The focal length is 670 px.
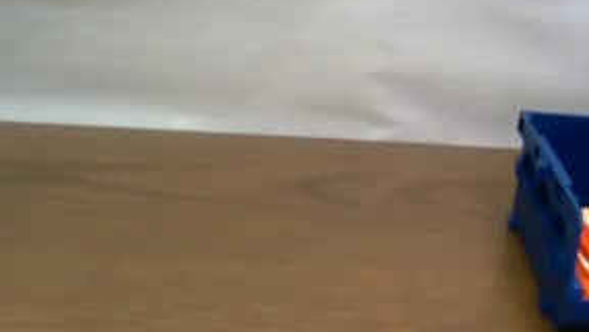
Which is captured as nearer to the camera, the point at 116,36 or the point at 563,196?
the point at 563,196

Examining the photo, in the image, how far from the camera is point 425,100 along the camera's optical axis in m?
0.598

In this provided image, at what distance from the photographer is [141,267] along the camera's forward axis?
43.3cm

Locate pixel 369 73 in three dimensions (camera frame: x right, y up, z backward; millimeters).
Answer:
(67, 80, -593)

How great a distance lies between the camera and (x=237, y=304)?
0.399 meters

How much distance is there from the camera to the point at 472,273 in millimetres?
431

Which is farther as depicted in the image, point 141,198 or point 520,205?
point 141,198

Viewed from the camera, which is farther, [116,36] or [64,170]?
[116,36]

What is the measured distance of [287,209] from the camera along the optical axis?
504 millimetres

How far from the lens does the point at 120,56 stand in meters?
0.613

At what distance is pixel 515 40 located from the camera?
1.858 ft

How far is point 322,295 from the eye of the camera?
408 millimetres

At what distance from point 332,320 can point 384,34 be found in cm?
28.3

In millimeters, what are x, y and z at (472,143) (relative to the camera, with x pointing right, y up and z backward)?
(165, 21, -611)

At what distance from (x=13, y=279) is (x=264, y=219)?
170 millimetres

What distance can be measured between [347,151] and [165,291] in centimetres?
24.6

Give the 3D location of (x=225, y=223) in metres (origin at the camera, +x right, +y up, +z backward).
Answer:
(-0.049, -0.042, -0.484)

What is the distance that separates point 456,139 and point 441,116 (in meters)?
0.026

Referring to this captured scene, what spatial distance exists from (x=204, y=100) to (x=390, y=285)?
0.281m

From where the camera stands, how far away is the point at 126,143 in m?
0.605

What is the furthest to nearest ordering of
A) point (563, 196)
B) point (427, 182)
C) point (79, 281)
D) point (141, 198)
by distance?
1. point (427, 182)
2. point (141, 198)
3. point (79, 281)
4. point (563, 196)

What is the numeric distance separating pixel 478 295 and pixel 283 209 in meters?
0.165

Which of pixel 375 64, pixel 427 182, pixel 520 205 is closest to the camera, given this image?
pixel 520 205
